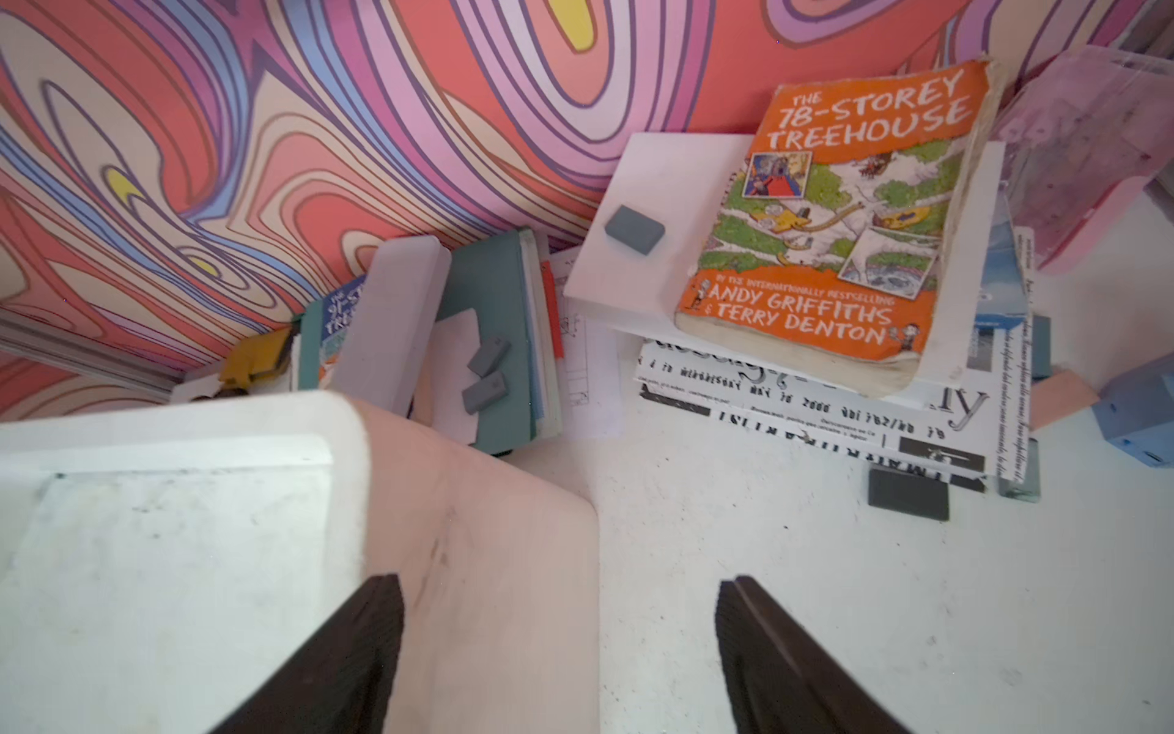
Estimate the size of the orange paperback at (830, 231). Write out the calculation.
Real size ≈ 20.2 cm
Opposite edges: (788, 365), (880, 78)
Apparent size = √((880 - 788)² + (365 - 78)²) = 301 px
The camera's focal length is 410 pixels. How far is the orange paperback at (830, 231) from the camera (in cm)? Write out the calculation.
Depth = focal length · real size / apparent size = 410 · 20.2 / 301 = 27.5 cm
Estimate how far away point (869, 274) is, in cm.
23.8
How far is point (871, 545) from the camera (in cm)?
29.7
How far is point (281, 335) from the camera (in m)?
0.580
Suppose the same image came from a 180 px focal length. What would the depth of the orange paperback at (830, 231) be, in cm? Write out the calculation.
Depth = focal length · real size / apparent size = 180 · 20.2 / 301 = 12.1 cm
